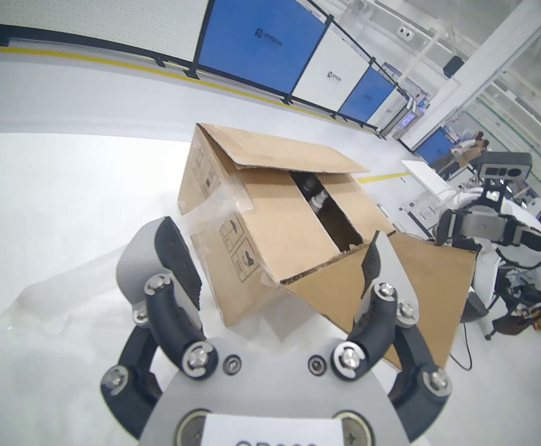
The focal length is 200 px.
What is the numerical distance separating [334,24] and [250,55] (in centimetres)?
123.2

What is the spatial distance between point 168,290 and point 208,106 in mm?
2198

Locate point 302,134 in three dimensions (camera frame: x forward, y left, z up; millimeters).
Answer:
(2584, -360, 1150)

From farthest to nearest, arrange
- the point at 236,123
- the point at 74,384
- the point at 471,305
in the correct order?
the point at 236,123 → the point at 471,305 → the point at 74,384

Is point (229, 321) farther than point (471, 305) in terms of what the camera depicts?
No

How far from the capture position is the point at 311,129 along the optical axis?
2834 millimetres

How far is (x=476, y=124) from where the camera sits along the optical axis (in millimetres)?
4904

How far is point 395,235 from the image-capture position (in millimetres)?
358

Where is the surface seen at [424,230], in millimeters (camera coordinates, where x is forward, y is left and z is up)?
(2748, -2080, -106)

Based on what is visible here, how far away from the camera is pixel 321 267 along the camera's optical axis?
22.0 cm

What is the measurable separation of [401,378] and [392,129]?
644.5cm

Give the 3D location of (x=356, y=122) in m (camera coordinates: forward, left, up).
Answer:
(4.432, -1.814, 2.253)

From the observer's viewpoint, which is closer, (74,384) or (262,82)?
(74,384)

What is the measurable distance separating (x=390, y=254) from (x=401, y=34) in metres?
6.959

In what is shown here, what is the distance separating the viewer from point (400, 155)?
4950 millimetres

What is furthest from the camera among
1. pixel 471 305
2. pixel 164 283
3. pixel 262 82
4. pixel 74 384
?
pixel 262 82

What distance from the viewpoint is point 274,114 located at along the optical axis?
98.25 inches

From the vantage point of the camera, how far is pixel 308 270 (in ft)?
0.685

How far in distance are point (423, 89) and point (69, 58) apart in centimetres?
687.4

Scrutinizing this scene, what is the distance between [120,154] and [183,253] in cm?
39.5

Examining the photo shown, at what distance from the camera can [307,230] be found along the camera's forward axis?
0.804ft

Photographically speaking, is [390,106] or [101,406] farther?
[390,106]

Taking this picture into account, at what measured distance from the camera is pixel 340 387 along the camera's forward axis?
0.175ft
